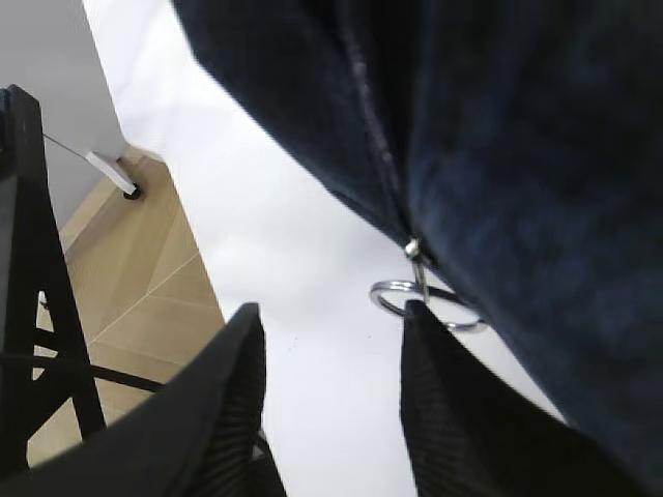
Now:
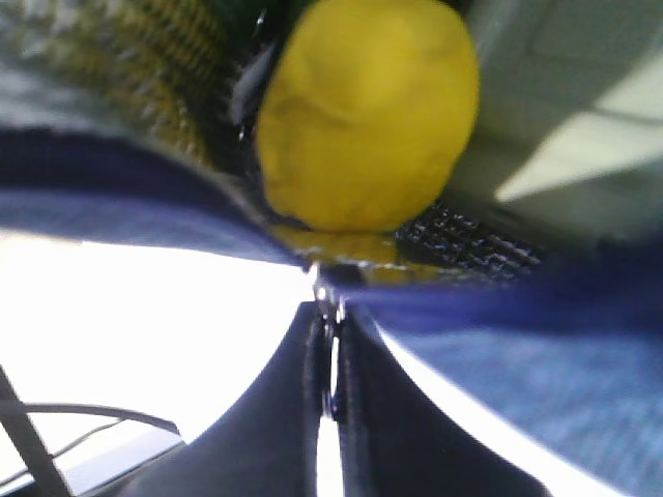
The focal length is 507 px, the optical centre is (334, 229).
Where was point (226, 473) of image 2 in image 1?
on the gripper
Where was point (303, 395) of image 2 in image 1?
on the gripper
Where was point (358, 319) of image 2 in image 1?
on the gripper
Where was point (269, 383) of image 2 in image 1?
on the gripper
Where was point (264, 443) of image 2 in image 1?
on the gripper
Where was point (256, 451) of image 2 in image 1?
on the gripper
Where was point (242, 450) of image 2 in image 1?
on the gripper
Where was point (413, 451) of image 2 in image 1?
on the gripper
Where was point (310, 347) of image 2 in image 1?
on the gripper
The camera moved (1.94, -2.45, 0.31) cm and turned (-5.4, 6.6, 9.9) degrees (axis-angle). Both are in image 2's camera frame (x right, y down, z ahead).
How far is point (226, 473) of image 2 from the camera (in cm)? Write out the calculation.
Same point in image 1: it moves with the camera, so can't triangulate
Depth ≈ 5.9 cm
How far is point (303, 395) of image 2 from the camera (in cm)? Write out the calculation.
Same point in image 1: it moves with the camera, so can't triangulate
Depth ≈ 7.9 cm
